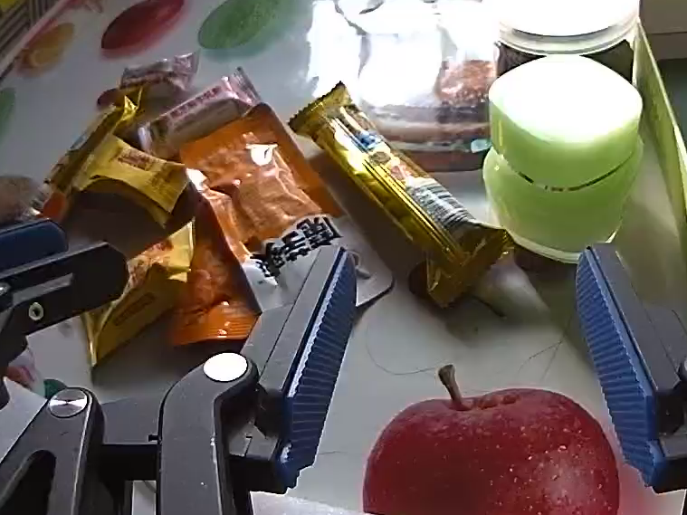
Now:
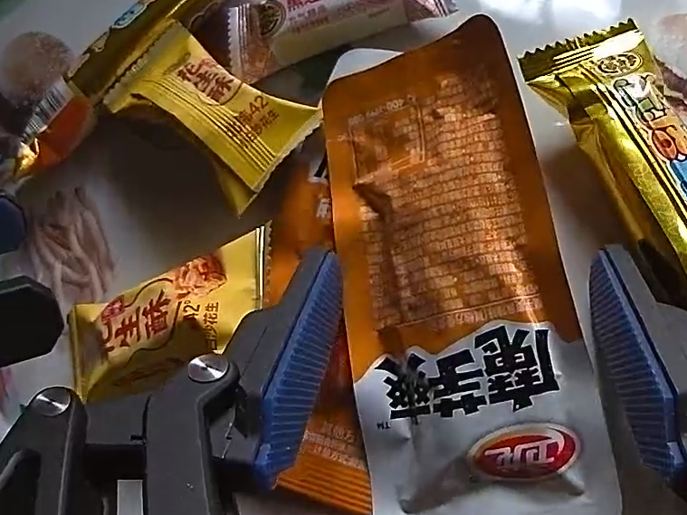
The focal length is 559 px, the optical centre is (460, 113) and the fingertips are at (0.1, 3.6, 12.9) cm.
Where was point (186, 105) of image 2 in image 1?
[126, 174]
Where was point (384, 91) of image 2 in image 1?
[215, 146]
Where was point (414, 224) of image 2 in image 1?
[248, 196]
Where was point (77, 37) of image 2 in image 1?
[35, 172]
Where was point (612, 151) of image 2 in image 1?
[331, 143]
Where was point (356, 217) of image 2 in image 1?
[216, 199]
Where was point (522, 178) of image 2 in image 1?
[291, 165]
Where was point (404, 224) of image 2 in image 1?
[245, 192]
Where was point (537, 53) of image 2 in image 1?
[298, 114]
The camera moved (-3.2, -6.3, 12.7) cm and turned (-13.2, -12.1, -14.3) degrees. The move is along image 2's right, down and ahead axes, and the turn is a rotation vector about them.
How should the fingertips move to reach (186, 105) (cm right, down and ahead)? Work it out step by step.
Same point in image 1: (126, 174)
Lens distortion: large, but it mostly cancels out here
Corrected for the turn = (126, 174) rotated by (13.2, 12.1, 14.3) degrees = (277, -18)
Parallax in y = -18 - 105 = -123 px
Pixels from centre = -18 - 113 = -131 px
Depth = (focal length * move down - pixels from centre * move ahead) / parallax = (559 * (-6.3) - (-131) * 12.7) / (-123) = (-3521.7 - (-1663.7)) / (-123) = -1858 / (-123) = 15.1 cm
Right of the camera ~ -8.1 cm
Down from the camera ~ -0.2 cm
Offset = (right, down, depth) - fingertips = (-8.1, -0.2, 15.1) - (0.1, 3.6, 12.9) = (-8.2, -3.8, 2.2) cm
Would the fingertips close on that exact spot? no
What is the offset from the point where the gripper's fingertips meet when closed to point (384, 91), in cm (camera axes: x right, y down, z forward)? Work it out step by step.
Same point in image 1: (215, 146)
Lens distortion: large, but it mostly cancels out here
Corrected for the turn = (215, 146) rotated by (13.2, 12.1, 14.3) degrees = (356, -26)
Parallax in y = -26 - 91 = -117 px
Pixels from centre = -26 - 113 = -139 px
Depth = (focal length * move down - pixels from centre * move ahead) / parallax = (559 * (-6.3) - (-139) * 12.7) / (-117) = (-3521.7 - (-1765.3)) / (-117) = -1756.4 / (-117) = 15.0 cm
Right of the camera = (x - centre x) * depth / focal length = (384 - 460) * 15.0 / 559 = -2.0 cm
Down from the camera = (y - centre y) * depth / focal length = (91 - 113) * 15.0 / 559 = -0.6 cm
Offset = (right, down, depth) - fingertips = (-2.0, -0.6, 15.0) - (0.1, 3.6, 12.9) = (-2.1, -4.2, 2.1) cm
Would the fingertips close on that exact spot? no
